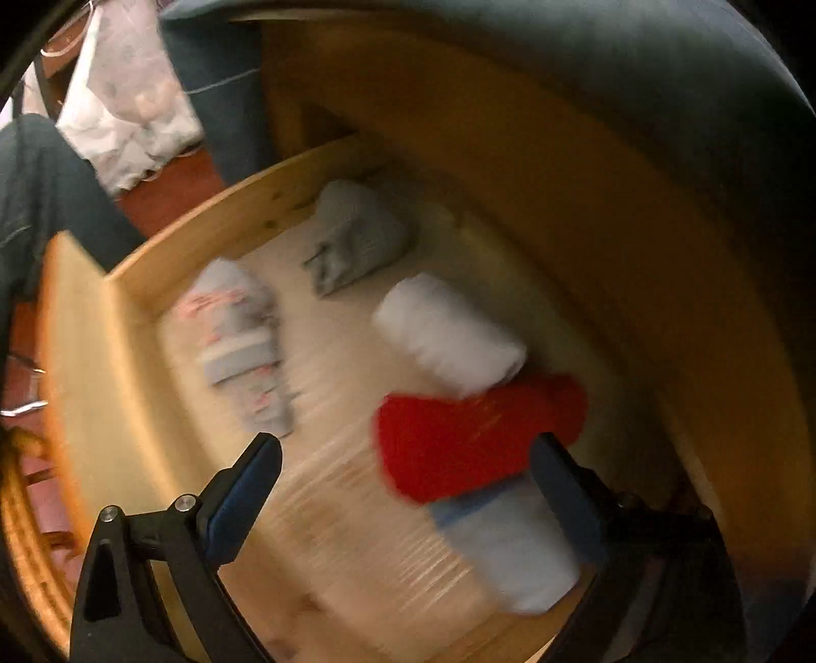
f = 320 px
### If the hand sits mid-frame, which side of it, right or left, has less room to spare because of the patterned roll at <240, 336>?
Left.

### If they were matching objects, which would take up fewer pixels in this wrist-camera shot, the pale blue roll at <515, 546> or the grey roll at <357, 234>?
The grey roll.

### Which direction, right or left from the camera's perspective, does the patterned roll at <240, 336> travel if someone pushes it directly away from the red roll at <475, 439>?
Left.

### In a Cartesian frame with y pointing up over the image, would subtracting the y of the white roll at <449, 336> from the y of the pale blue roll at <515, 546> give a positive or negative number?
Negative.

